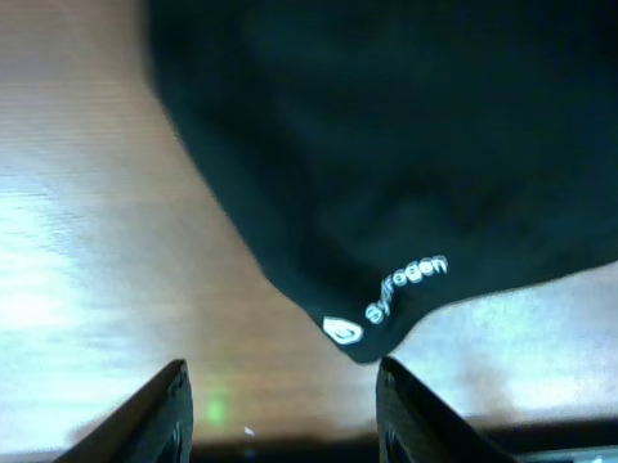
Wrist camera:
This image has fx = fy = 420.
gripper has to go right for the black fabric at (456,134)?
Yes
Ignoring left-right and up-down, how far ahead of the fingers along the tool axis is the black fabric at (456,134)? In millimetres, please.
120 mm
